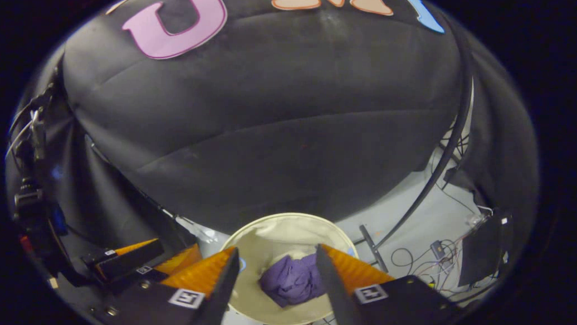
how far away is pixel (402,132) from the camera in this shot
Answer: 0.557 m.
how far away is pixel (203,155) from the camera in this shot
Answer: 0.500 m.
how far away is pixel (402,87) from the camera in this shot
Answer: 0.424 m.
how far away is pixel (243,80) from the camera in this shot
Answer: 0.379 m.
how far away is pixel (279,155) from the camera in this shot
Answer: 0.554 m.
how far away is pixel (182,114) from the camera in this shot
Answer: 0.400 m.
Range to pixel (133,217)?
Answer: 0.430 m.
Could you work out the distance between pixel (279,155) and pixel (133,217)?
Answer: 0.585 m.
